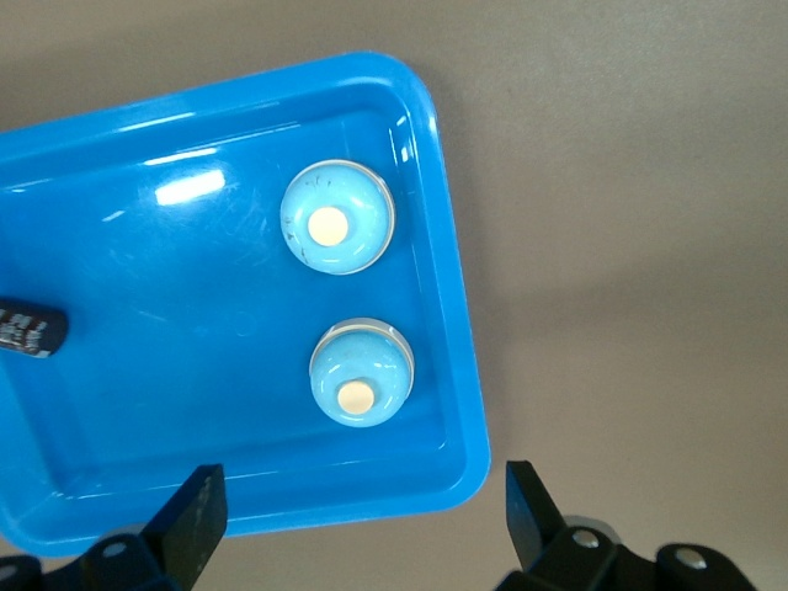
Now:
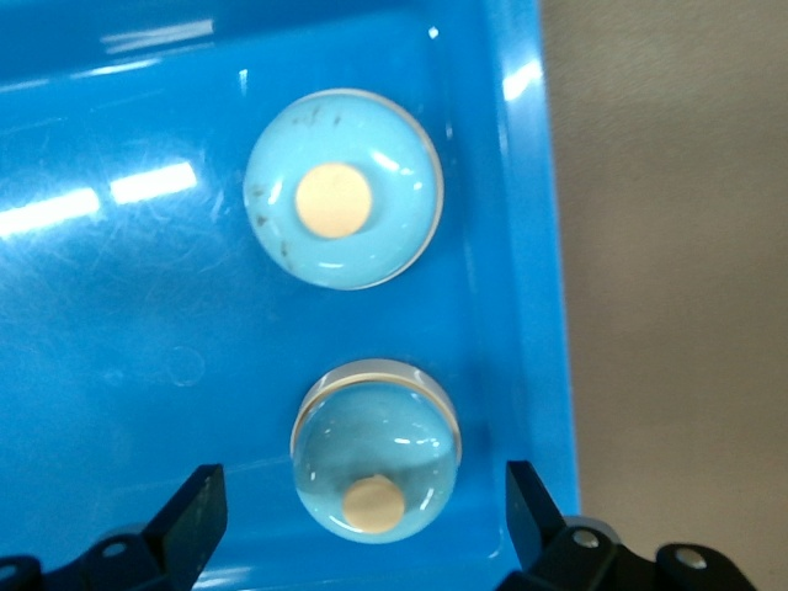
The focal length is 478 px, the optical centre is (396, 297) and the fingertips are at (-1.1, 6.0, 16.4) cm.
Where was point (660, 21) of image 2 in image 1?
[523, 110]
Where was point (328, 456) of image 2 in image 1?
[330, 371]
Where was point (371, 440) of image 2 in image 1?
[355, 361]
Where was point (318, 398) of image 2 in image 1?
[325, 340]
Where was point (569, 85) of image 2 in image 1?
[471, 149]
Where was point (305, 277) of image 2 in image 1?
[316, 267]
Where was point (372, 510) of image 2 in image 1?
[355, 400]
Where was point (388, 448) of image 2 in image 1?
[365, 366]
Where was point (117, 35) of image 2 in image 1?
[207, 135]
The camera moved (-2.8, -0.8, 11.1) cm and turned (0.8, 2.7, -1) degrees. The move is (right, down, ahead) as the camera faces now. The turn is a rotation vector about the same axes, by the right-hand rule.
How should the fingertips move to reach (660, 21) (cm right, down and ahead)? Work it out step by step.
Same point in image 1: (523, 110)
Lens distortion: small
With the camera's turn undone = (523, 110) rotated by (-0.8, -2.7, 1) degrees = (502, 122)
Shift in x = 502 - 660 = -158 px
Pixels from centre = 502 - 396 = 106 px
Depth = (focal length × move right - pixels from centre × move ahead) / shift = (478 × (-2.8) - 106 × 11.1) / (-158) = (-1338.4 - 1176.6) / (-158) = -2515 / (-158) = 15.9 cm
Right of the camera ≈ 8.9 cm
Down from the camera ≈ -9.3 cm
From the fingertips = (right, down, depth) - fingertips = (8.9, -9.3, 15.9) - (-1.1, 6.0, 16.4) = (10.0, -15.3, -0.5) cm
Between the fingers? no
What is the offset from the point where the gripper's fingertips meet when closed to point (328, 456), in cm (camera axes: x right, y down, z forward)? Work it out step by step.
Same point in image 1: (330, 371)
Lens distortion: small
With the camera's turn undone = (330, 371) rotated by (-0.8, -2.7, 1) degrees = (305, 377)
Shift in y = 377 - 456 = -79 px
Pixels from centre = 377 - 297 = 80 px
Depth = (focal length × move down - pixels from centre × move ahead) / shift = (478 × (-0.8) - 80 × 11.1) / (-79) = (-382.4 - 888) / (-79) = -1270.4 / (-79) = 16.1 cm
Right of the camera = (x - centre x) × depth / focal length = (328 - 396) × 16.1 / 478 = -2.3 cm
Down from the camera = (y - centre y) × depth / focal length = (456 - 297) × 16.1 / 478 = 5.4 cm
From the fingertips = (right, down, depth) - fingertips = (-2.3, 5.4, 16.1) - (-1.1, 6.0, 16.4) = (-1.2, -0.6, -0.3) cm
Between the fingers? yes
